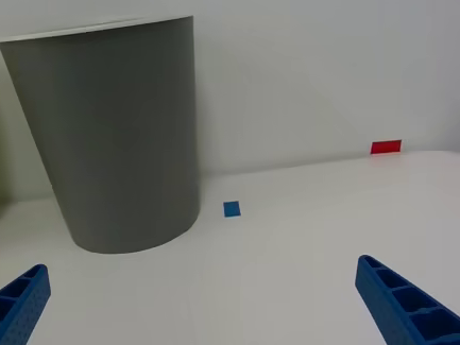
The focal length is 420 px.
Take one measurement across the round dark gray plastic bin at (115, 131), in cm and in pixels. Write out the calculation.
Actual size: about 15.9 cm
Edge pixels: (39, 149), (194, 127)
Size in pixels = sqrt((194 - 39)^2 + (149 - 127)^2) = 157 px
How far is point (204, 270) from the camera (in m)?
0.392
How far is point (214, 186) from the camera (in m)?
0.564
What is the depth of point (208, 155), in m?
0.593
